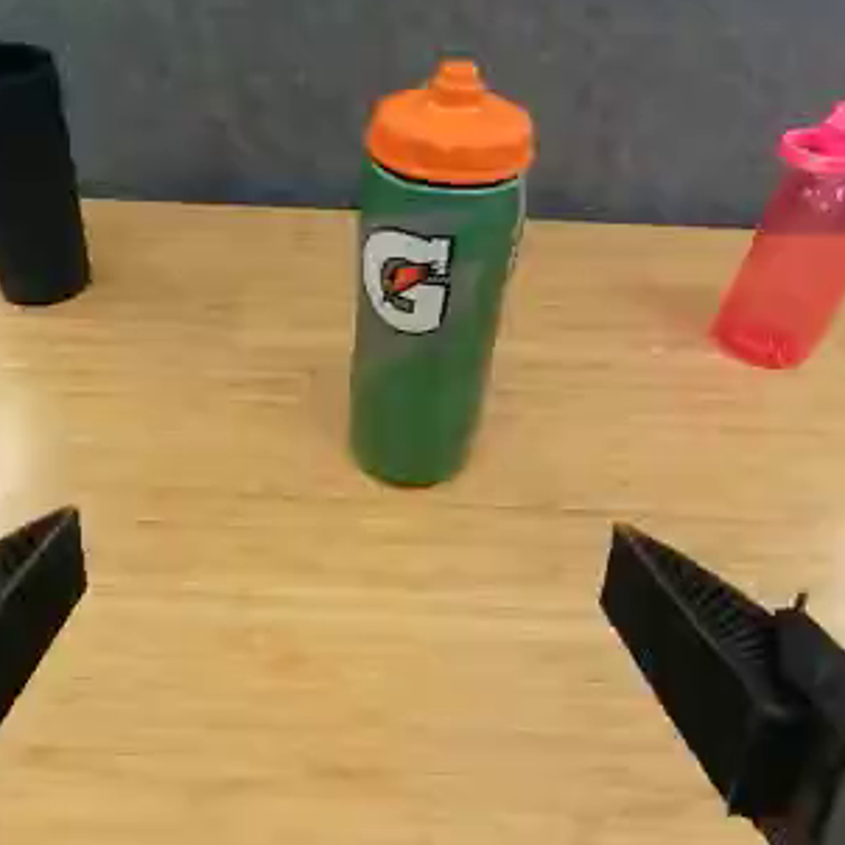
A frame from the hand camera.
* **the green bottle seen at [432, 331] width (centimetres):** 6.7
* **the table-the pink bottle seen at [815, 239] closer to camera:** table
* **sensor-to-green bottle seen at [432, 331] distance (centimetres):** 30.3
